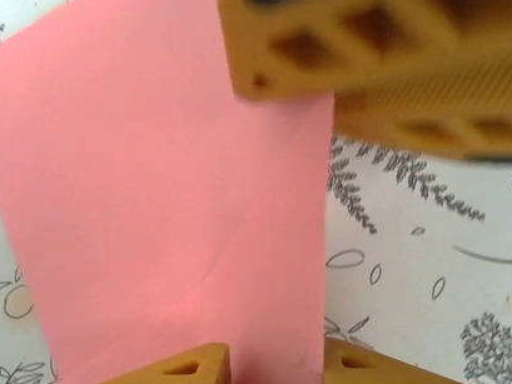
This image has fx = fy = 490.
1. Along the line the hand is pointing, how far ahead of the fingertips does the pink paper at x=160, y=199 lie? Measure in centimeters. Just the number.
4.7
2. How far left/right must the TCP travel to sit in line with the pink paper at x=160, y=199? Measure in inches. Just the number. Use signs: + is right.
-1.1
